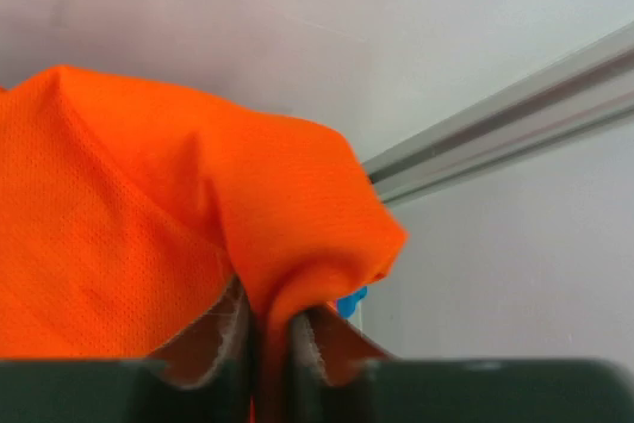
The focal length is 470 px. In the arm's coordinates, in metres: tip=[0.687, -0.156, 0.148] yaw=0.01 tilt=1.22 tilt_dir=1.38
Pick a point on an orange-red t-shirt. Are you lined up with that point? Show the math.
Orange-red t-shirt: pixel (112, 226)
Going straight down, the gripper lands at: (270, 280)
Error right in the picture ≈ -0.045 m
Error up in the picture ≈ 0.021 m
Picture right, in the arm's axes = (cos(yaw), sin(yaw)) = (cos(0.01), sin(0.01)) = (1.000, 0.010)
Picture up, in the arm's axes = (-sin(yaw), cos(yaw)) = (-0.010, 1.000)
Move = error right × picture right + error up × picture up = -0.045 × (1.000, 0.010) + 0.021 × (-0.010, 1.000) = (-0.045, 0.021) m
Goal = tip + move = (0.687, -0.156) + (-0.045, 0.021) = (0.642, -0.135) m
Distance to move = √((-0.045)² + 0.021²) = 0.050 m
Lined up (within 0.02 m)? 0.050 ≥ 0.02, so no
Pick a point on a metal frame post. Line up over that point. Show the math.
Metal frame post: pixel (517, 119)
Going straight down, the gripper lands at: (270, 280)
Error right in the picture ≈ 0.144 m
Error up in the picture ≈ 0.095 m
Picture right, in the arm's axes = (cos(yaw), sin(yaw)) = (cos(0.01), sin(0.01)) = (1.000, 0.010)
Picture up, in the arm's axes = (-sin(yaw), cos(yaw)) = (-0.010, 1.000)
Move = error right × picture right + error up × picture up = 0.144 × (1.000, 0.010) + 0.095 × (-0.010, 1.000) = (0.143, 0.096) m
Goal = tip + move = (0.687, -0.156) + (0.143, 0.096) = (0.830, -0.060) m
Distance to move = √(0.143² + 0.096²) = 0.172 m
Lined up before moving (within 0.02 m)? 0.172 ≥ 0.02, so no
